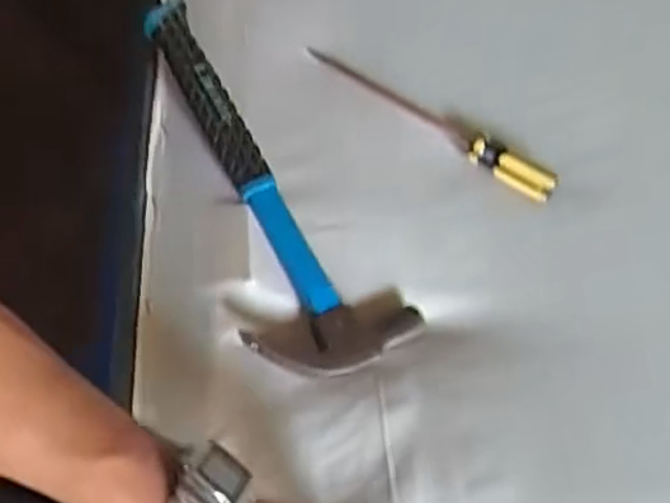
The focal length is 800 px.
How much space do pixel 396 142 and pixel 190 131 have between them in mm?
136

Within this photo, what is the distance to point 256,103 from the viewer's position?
541 millimetres

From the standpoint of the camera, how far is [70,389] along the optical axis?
34.0cm

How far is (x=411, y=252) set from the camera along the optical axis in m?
0.514

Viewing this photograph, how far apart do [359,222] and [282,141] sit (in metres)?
0.075

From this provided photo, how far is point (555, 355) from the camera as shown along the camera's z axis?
1.625 feet

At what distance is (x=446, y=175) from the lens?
1.756 feet

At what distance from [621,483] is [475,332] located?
11.7 centimetres

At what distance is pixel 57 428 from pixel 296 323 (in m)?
0.179

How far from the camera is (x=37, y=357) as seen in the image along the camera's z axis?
1.102 ft

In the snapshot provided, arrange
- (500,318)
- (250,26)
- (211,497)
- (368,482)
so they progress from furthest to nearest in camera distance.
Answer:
(250,26) → (500,318) → (368,482) → (211,497)

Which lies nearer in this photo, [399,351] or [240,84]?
[399,351]

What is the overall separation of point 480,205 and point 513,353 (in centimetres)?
10.0

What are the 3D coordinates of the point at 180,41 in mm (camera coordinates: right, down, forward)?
(-101, -137, 521)

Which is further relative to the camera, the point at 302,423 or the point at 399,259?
the point at 399,259

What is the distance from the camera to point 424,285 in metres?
0.507

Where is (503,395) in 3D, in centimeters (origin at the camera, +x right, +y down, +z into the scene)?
(10.0, 8.6, 48.3)

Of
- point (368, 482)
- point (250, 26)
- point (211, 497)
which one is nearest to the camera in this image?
point (211, 497)

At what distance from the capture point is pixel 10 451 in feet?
1.059

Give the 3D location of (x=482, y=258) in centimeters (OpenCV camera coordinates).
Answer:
(9.4, 0.4, 51.7)

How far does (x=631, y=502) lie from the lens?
453 millimetres

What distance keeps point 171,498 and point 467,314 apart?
0.772 feet
